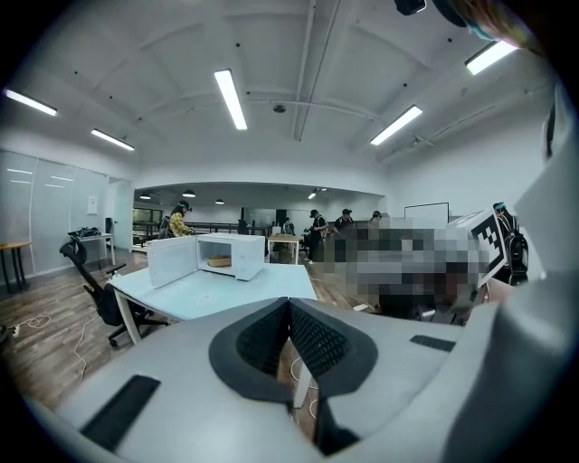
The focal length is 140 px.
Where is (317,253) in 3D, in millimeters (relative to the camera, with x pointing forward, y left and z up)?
(3790, -814, -633)

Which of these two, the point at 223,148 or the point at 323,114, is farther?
the point at 223,148

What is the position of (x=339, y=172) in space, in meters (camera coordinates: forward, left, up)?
(3.323, -1.331, 1.563)

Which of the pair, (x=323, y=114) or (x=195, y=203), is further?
(x=195, y=203)

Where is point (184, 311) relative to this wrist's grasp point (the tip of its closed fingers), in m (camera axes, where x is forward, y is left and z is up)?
(0.328, 0.446, -0.282)

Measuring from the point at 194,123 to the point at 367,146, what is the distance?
447.3cm

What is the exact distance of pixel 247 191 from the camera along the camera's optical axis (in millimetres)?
4873

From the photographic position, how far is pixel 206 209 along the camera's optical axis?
190.13 inches

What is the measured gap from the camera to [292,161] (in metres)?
3.22

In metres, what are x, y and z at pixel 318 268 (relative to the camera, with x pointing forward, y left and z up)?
(3.420, -0.766, -0.952)

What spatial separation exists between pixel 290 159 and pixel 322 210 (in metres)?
2.50

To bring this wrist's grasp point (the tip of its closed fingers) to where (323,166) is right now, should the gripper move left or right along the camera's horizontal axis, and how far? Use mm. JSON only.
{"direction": "right", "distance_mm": 875}

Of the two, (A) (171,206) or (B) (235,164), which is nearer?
(B) (235,164)

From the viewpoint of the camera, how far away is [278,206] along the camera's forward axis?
501.3 cm

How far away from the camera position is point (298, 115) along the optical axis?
235.7 cm

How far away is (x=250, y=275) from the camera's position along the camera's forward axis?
811 millimetres

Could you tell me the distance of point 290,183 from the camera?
3268 mm

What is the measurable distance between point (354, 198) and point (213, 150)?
473.9cm

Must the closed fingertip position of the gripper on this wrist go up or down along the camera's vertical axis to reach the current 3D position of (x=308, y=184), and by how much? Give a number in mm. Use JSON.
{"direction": "up", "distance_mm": 1243}

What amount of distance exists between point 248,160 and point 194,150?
63.69 inches

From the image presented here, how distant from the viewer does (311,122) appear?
252.5 centimetres

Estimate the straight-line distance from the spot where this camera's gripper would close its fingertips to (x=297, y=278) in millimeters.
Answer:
840

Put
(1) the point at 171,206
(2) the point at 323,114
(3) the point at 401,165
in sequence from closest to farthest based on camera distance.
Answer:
(2) the point at 323,114
(3) the point at 401,165
(1) the point at 171,206

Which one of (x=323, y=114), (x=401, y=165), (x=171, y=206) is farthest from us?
(x=171, y=206)

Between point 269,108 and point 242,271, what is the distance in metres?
3.24

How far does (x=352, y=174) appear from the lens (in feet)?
10.98

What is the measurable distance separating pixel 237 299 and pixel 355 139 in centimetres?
413.6
